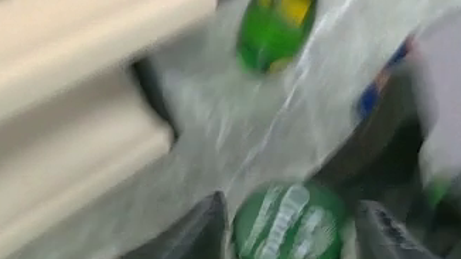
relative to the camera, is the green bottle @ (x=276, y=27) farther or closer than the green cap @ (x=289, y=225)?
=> Farther.
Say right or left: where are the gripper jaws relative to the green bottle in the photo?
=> Right.
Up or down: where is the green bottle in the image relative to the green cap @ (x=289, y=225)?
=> Up.
